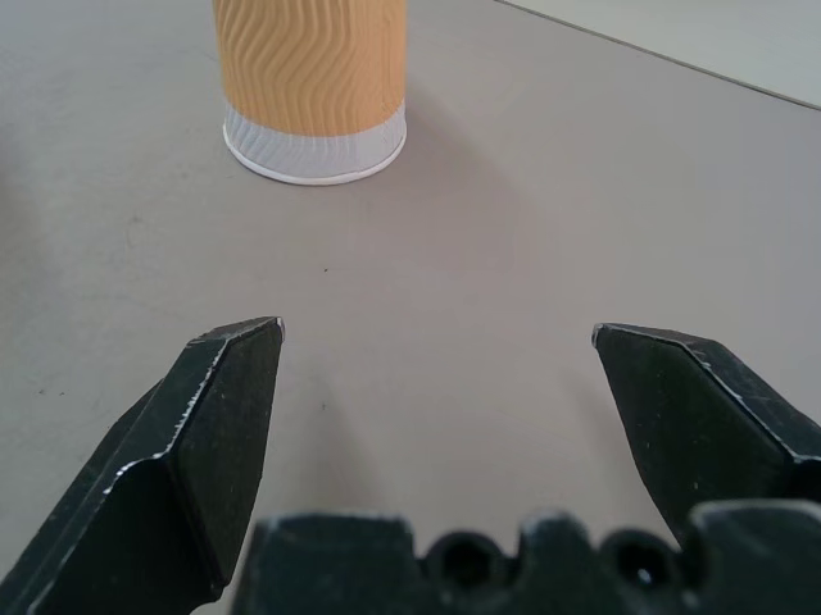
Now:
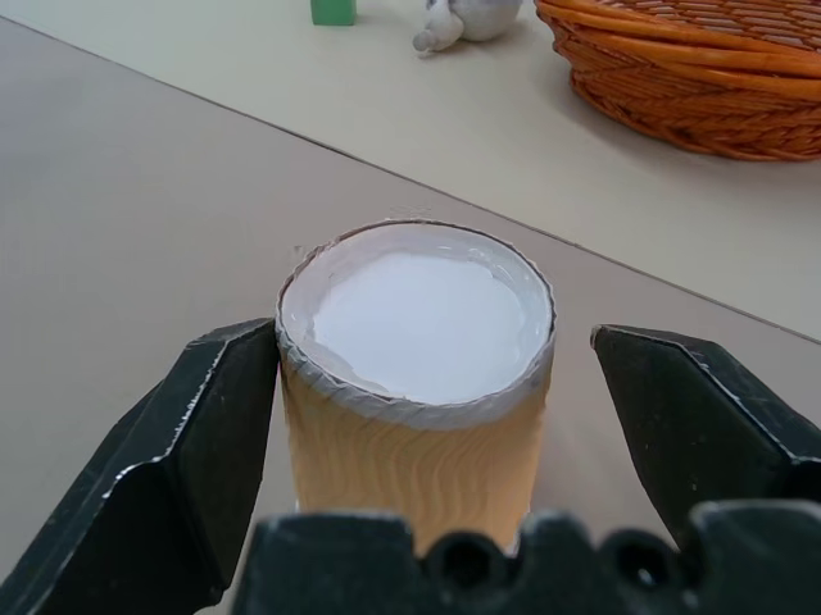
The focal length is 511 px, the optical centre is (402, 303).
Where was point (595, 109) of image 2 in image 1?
out of view
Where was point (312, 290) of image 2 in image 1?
out of view
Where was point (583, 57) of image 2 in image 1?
out of view
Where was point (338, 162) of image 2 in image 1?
out of view
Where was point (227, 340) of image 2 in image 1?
on the gripper
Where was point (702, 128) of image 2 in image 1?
out of view
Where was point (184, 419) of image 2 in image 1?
on the gripper
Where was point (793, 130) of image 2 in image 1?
out of view
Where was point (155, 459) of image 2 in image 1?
on the gripper
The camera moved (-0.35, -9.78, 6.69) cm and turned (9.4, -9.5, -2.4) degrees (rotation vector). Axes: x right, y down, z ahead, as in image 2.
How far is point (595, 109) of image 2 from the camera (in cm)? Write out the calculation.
Match in image 1: out of view, so can't triangulate
Estimated depth ≈ 35.1 cm
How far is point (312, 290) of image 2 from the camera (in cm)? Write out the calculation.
Match in image 1: out of view, so can't triangulate
Estimated depth ≈ 10.5 cm
